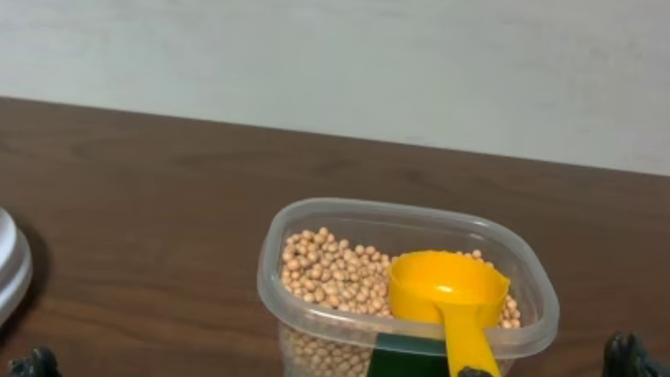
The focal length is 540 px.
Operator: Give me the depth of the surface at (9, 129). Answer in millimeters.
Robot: About 544 mm.
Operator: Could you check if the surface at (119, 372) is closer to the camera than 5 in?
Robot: No.
